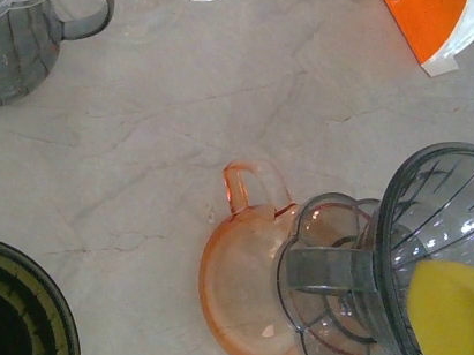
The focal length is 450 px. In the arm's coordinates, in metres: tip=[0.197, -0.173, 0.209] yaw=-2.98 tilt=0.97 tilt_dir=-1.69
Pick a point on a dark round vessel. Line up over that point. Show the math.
Dark round vessel: at (0, 345)
Spot straight below the gripper: (80, 313)
Error right in the image ≈ -0.027 m
Error up in the image ≈ -0.012 m
Image right, in the arm's axes = (cos(yaw), sin(yaw)) = (cos(-2.98), sin(-2.98)) = (-0.987, -0.161)
Image up, in the arm's axes = (-sin(yaw), cos(yaw)) = (0.161, -0.987)
Move = error right × image right + error up × image up = -0.027 × (-0.987, -0.161) + (-0.012) × (0.161, -0.987) = (0.025, 0.016) m
Target = tip + move = (0.197, -0.173) + (0.025, 0.016) = (0.222, -0.157) m
Distance to move = √(0.025² + 0.016²) = 0.030 m
Already lined up (within 0.02 m)? 0.030 ≥ 0.02, so no
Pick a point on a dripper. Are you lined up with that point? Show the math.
Dripper: at (461, 229)
Spot straight below the gripper: (80, 313)
Error right in the image ≈ 0.158 m
Error up in the image ≈ 0.034 m
Image right, in the arm's axes = (cos(yaw), sin(yaw)) = (cos(-2.98), sin(-2.98)) = (-0.987, -0.161)
Image up, in the arm's axes = (-sin(yaw), cos(yaw)) = (0.161, -0.987)
Move = error right × image right + error up × image up = 0.158 × (-0.987, -0.161) + 0.034 × (0.161, -0.987) = (-0.150, -0.059) m
Target = tip + move = (0.197, -0.173) + (-0.150, -0.059) = (0.047, -0.232) m
Distance to move = √((-0.150)² + (-0.059)²) = 0.161 m
Lined up (within 0.02 m)? 0.161 ≥ 0.02, so no
